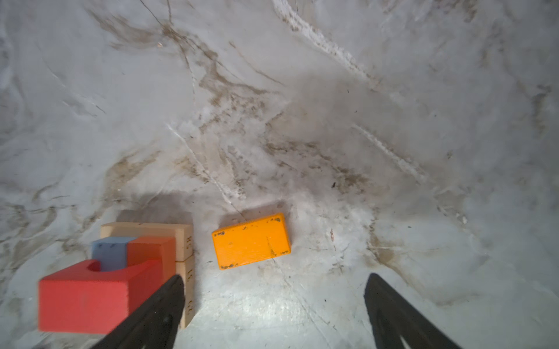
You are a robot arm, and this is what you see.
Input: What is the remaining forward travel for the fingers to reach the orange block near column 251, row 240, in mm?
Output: 52
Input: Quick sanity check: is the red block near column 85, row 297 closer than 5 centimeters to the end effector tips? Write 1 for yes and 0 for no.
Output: 0
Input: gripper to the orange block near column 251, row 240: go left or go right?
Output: left
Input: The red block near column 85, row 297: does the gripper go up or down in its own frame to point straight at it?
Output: down
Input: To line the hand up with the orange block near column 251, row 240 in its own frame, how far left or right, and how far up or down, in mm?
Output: left 17 / down 24
